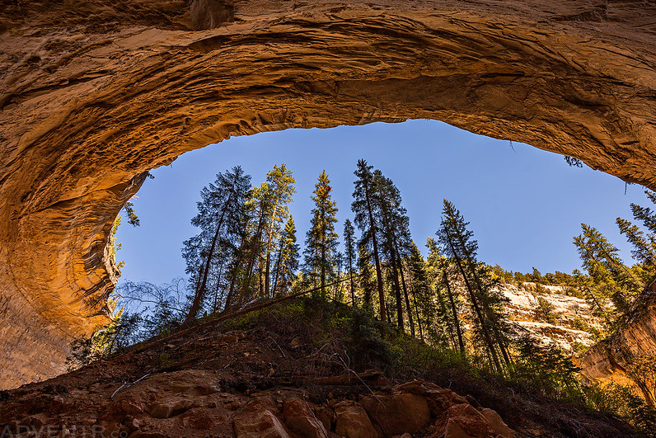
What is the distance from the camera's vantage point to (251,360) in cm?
669

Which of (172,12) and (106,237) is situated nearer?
(172,12)

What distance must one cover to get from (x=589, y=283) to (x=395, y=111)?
40969 millimetres

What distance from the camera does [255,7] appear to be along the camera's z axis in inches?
166

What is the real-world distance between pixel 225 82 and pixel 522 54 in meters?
7.28

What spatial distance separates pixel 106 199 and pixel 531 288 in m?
73.5

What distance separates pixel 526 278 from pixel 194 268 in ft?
265

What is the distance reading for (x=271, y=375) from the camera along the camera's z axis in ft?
18.5

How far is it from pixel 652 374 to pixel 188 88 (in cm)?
2376

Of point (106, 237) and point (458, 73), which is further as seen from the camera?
point (106, 237)

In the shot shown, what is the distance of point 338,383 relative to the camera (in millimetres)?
5240

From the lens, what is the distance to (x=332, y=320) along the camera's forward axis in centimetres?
983

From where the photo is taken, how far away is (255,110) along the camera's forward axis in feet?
26.6

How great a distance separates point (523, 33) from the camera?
4887mm

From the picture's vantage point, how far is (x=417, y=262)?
26951mm

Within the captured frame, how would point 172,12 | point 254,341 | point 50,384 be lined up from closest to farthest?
1. point 172,12
2. point 50,384
3. point 254,341

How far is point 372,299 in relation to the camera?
96.5 feet

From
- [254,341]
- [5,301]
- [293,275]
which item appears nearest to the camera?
[254,341]

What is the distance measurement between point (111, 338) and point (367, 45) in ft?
42.6

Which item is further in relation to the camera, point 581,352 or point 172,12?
point 581,352

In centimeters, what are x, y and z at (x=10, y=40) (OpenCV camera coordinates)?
(-452, -253, 356)

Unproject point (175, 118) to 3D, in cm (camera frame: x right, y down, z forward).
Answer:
(-463, -305, 759)

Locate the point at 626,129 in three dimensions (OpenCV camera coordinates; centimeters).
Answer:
(658, -198, 548)
